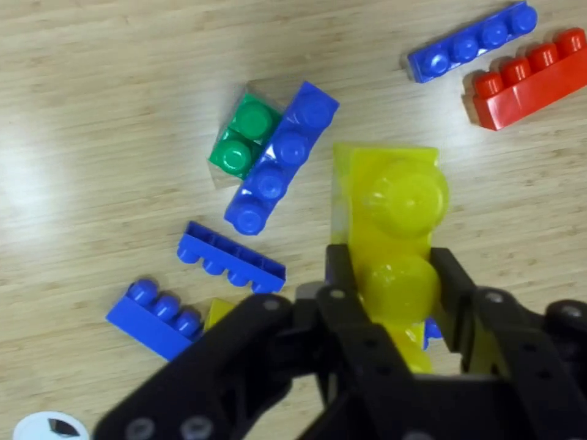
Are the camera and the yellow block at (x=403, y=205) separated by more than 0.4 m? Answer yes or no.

no

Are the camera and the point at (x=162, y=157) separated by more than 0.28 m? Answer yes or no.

yes

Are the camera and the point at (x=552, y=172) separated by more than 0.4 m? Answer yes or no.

yes

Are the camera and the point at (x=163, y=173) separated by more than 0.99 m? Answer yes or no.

no

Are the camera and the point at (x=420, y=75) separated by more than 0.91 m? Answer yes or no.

no

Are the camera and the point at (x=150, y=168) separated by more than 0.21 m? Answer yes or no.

yes

